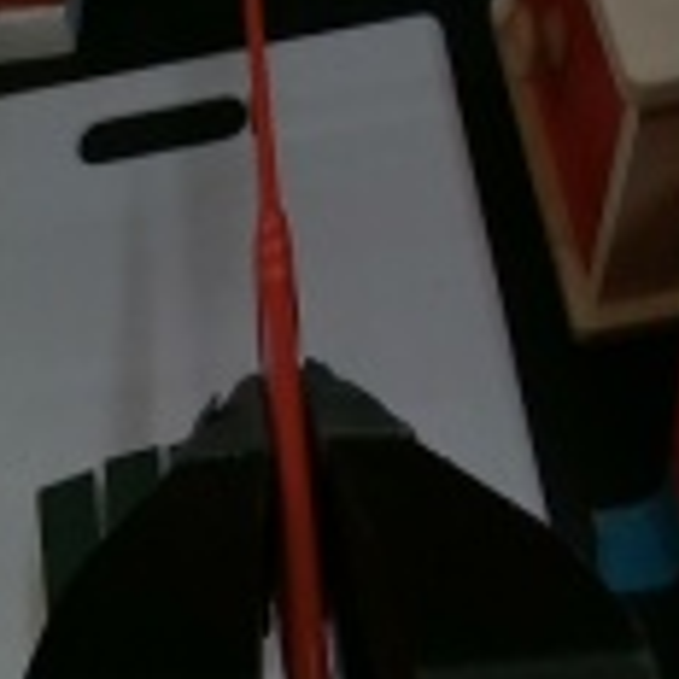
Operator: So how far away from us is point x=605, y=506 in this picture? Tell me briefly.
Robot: 34.5 cm or so.
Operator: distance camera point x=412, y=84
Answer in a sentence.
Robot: The depth is 44.0 cm.
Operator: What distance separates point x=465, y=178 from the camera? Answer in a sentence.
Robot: It's about 41.3 cm away.
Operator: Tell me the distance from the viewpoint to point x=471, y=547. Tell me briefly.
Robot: Roughly 9.0 cm.
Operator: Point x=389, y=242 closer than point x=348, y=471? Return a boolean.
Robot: False
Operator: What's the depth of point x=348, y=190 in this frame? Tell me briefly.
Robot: 41.4 cm from the camera.
